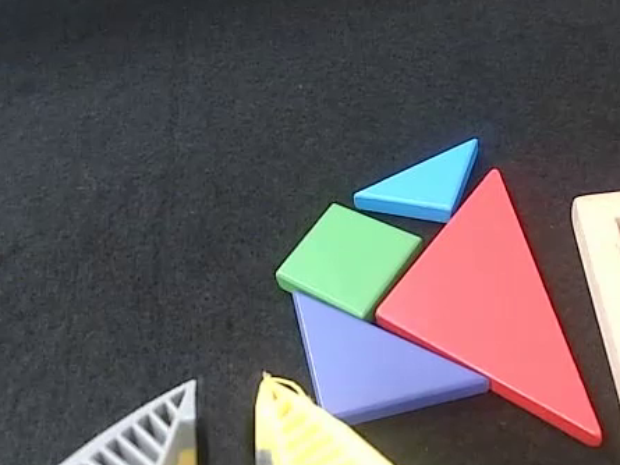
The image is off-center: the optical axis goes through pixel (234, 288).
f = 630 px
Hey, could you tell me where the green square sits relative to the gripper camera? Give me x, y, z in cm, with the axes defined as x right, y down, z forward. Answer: [3.9, -1.1, 20.7]
